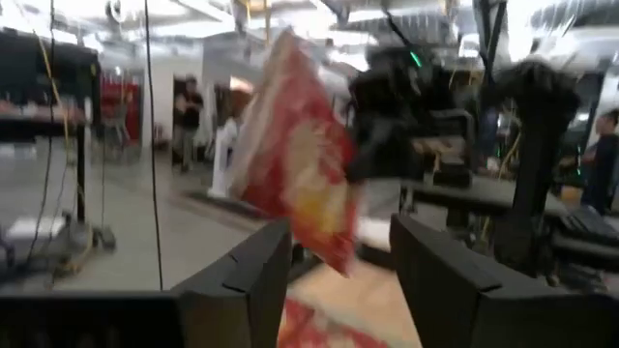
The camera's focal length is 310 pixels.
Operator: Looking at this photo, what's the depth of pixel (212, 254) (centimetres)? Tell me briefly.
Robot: Measured from the camera, pixel (212, 254) is 259.2 cm away.
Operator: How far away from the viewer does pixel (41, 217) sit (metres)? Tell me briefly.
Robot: Pixel (41, 217) has a depth from the camera of 2.572 m.
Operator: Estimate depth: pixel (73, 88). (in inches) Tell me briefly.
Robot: From where the picture was taken, pixel (73, 88) is about 88.4 in away.
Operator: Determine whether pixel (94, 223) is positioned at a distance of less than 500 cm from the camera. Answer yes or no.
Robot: yes
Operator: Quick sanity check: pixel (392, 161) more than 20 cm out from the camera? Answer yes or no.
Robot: yes
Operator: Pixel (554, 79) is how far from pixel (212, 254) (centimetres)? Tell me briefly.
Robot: The estimated distance from pixel (554, 79) to pixel (212, 254) is 255.6 cm.
